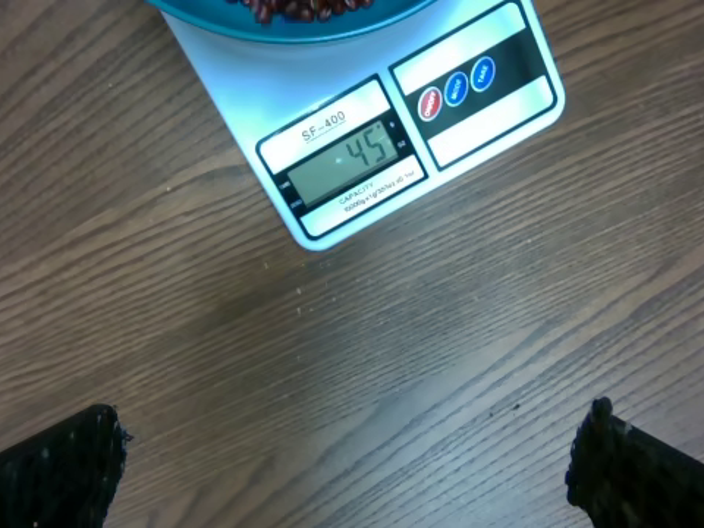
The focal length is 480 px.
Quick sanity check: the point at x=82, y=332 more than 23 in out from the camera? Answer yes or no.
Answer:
No
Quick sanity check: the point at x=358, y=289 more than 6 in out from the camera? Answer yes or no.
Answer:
Yes
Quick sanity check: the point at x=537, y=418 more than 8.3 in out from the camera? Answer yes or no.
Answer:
Yes
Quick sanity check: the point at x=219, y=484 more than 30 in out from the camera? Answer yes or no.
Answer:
No
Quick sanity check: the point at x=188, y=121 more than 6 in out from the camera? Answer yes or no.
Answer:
Yes
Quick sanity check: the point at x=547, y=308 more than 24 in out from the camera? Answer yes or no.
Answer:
No
